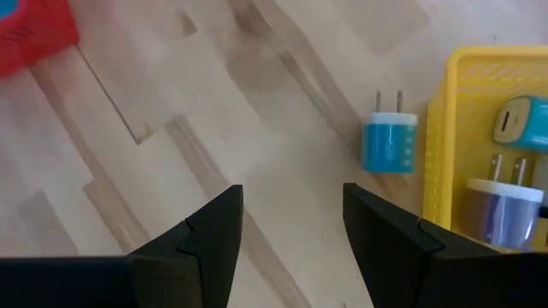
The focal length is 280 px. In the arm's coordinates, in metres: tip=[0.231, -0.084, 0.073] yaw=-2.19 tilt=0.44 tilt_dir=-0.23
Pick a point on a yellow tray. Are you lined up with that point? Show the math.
Yellow tray: at (488, 146)
Spot straight below the gripper: (309, 183)
Error right in the image ≈ 0.114 m
Error up in the image ≈ 0.025 m
Image right, in the arm's axes = (cos(yaw), sin(yaw)) = (cos(-2.19), sin(-2.19)) = (-0.580, -0.814)
Image up, in the arm's axes = (-sin(yaw), cos(yaw)) = (0.814, -0.580)
Move = error right · image right + error up · image up = 0.114 · (-0.580, -0.814) + 0.025 · (0.814, -0.580) = (-0.046, -0.107) m
New position = tip + move = (0.231, -0.084) + (-0.046, -0.107) = (0.185, -0.191) m
Length of the move = √((-0.046)² + (-0.107)²) = 0.116 m
Lined up (within 0.02 m)? 0.116 ≥ 0.02, so no
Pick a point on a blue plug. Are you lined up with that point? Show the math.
Blue plug: at (387, 140)
Spot straight below the gripper: (309, 183)
Error right in the image ≈ 0.045 m
Error up in the image ≈ 0.028 m
Image right, in the arm's axes = (cos(yaw), sin(yaw)) = (cos(-2.19), sin(-2.19)) = (-0.580, -0.814)
Image up, in the arm's axes = (-sin(yaw), cos(yaw)) = (0.814, -0.580)
Move = error right · image right + error up · image up = 0.045 · (-0.580, -0.814) + 0.028 · (0.814, -0.580) = (-0.003, -0.053) m
New position = tip + move = (0.231, -0.084) + (-0.003, -0.053) = (0.228, -0.137) m
Length of the move = √((-0.003)² + (-0.053)²) = 0.053 m
Lined up (within 0.02 m)? 0.053 ≥ 0.02, so no
